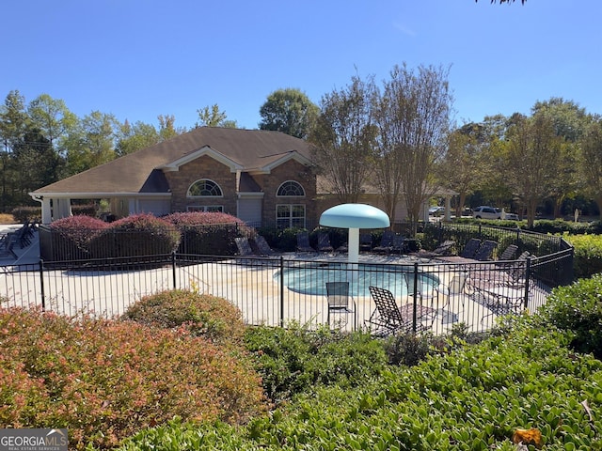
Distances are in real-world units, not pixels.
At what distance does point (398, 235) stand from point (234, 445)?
17252 millimetres

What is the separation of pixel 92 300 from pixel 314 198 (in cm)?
1568

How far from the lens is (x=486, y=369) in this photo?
326 centimetres

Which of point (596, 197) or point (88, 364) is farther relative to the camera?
point (596, 197)

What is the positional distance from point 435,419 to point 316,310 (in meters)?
7.00

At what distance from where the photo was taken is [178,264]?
15625 mm

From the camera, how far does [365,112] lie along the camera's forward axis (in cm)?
2128

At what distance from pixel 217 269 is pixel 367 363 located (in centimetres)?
971

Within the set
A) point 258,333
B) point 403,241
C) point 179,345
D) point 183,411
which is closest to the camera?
point 183,411

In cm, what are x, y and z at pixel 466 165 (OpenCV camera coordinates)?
(1091, -395, 2588)

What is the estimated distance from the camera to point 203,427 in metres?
3.13

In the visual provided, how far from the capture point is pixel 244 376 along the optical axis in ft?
14.0

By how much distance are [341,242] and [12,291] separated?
13.8m

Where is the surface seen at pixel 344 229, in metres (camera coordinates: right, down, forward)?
(2.27, 0.22, 20.34)

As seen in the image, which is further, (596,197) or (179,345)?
(596,197)

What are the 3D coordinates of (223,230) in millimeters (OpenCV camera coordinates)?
(-3359, 224, 16953)

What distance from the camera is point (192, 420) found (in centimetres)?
323

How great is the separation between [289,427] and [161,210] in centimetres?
1951

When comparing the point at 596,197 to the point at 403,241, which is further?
the point at 596,197

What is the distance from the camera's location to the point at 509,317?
5344mm

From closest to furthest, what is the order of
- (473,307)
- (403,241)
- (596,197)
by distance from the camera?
1. (473,307)
2. (403,241)
3. (596,197)

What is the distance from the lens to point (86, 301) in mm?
10039

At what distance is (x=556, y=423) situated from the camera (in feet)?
8.09
